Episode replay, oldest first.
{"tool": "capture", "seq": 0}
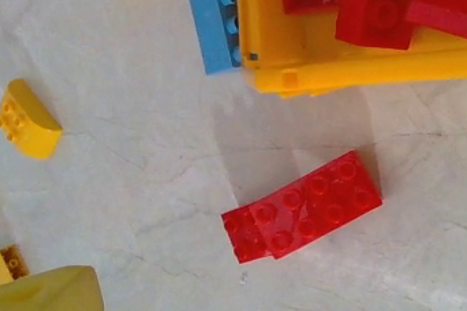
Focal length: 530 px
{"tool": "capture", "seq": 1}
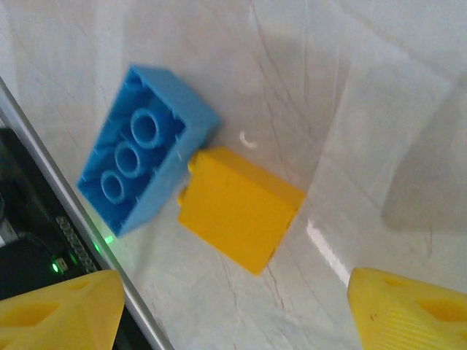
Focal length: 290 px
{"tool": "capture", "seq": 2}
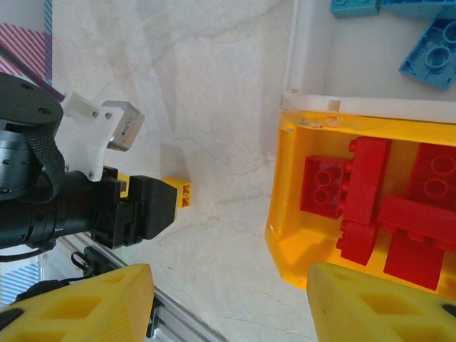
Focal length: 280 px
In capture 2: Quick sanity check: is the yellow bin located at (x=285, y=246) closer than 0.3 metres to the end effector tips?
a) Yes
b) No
a) Yes
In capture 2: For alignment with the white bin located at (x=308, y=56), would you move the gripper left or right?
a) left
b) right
b) right
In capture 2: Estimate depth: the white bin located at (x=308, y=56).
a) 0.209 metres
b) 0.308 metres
a) 0.209 metres
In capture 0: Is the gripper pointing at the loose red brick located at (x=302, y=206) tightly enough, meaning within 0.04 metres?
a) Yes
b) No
b) No
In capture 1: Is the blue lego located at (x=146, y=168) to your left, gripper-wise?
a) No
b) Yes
b) Yes
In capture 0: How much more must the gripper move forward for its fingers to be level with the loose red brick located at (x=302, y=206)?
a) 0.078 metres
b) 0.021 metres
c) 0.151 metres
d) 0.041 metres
c) 0.151 metres
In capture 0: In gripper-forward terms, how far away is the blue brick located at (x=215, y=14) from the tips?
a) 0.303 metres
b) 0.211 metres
b) 0.211 metres
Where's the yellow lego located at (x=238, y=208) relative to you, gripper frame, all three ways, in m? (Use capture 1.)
right: 0.001 metres, then up: 0.019 metres, then forward: 0.015 metres
